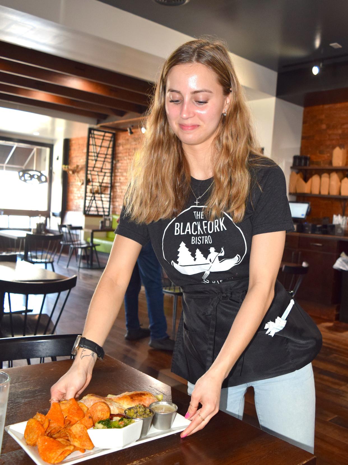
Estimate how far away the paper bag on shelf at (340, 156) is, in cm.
625.8
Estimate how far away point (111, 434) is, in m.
0.77
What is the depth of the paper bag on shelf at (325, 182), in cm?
643.8
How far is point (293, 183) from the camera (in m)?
6.77
